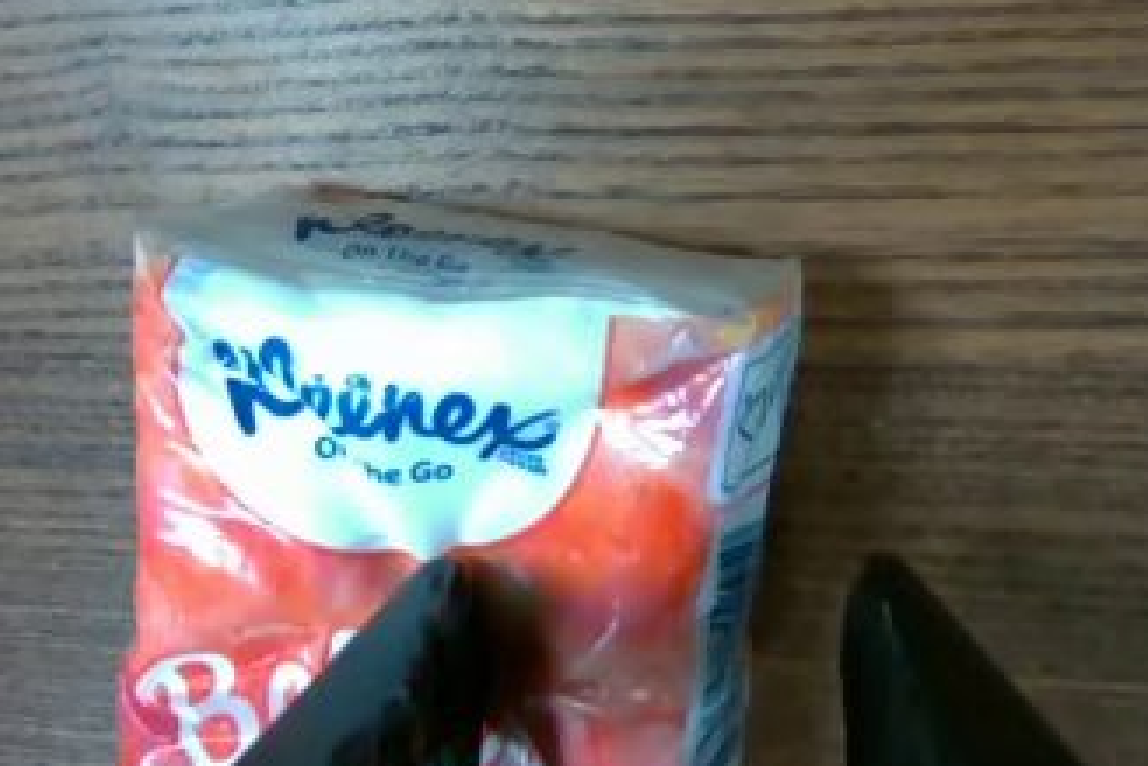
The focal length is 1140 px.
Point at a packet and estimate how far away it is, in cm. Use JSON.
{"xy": [446, 379], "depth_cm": 9.1}
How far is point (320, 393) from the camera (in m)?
0.094
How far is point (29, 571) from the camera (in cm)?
13.2
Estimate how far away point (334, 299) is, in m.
0.093
